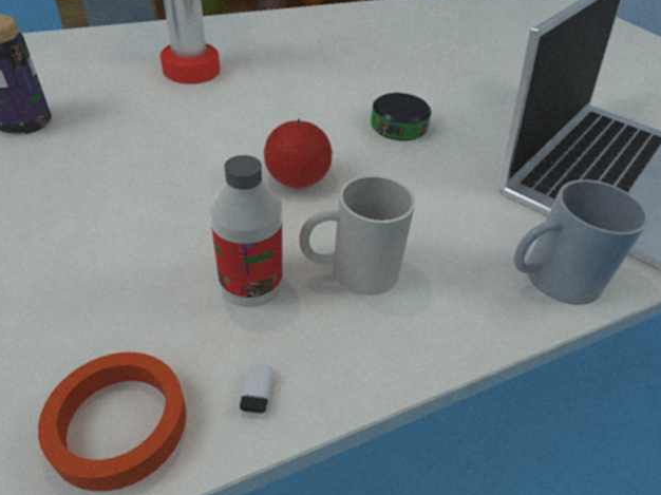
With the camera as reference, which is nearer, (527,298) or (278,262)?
(278,262)

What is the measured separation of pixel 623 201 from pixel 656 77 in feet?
1.98

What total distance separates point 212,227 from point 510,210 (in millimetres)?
372

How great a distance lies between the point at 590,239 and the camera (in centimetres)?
45.6

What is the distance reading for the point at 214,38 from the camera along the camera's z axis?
93.6 centimetres

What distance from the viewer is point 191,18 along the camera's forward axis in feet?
2.46

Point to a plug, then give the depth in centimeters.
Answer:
(257, 388), 40.7 centimeters

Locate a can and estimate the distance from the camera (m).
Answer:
[400, 116], 0.698 m

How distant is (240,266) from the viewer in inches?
17.52

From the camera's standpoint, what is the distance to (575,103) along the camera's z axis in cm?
73.7

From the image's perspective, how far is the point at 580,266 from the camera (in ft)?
1.57

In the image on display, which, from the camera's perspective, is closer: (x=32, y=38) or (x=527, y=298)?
(x=527, y=298)

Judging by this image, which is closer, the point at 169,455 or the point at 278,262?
the point at 169,455

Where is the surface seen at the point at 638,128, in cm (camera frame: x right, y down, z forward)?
(46.6, -18.1, 76.3)

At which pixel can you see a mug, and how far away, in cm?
(363, 239), 45.4 cm

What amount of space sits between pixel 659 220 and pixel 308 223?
0.44 metres

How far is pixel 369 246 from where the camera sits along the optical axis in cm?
45.8

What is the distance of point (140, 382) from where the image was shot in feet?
1.38

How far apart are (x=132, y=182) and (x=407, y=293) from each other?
35.7cm

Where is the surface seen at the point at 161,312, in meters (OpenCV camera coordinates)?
(-0.159, 0.061, 0.473)
